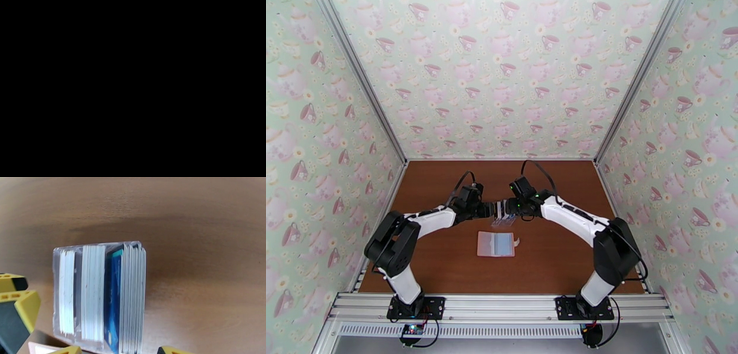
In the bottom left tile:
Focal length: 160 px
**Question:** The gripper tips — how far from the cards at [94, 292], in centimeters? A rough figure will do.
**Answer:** I'd put it at 6 cm.

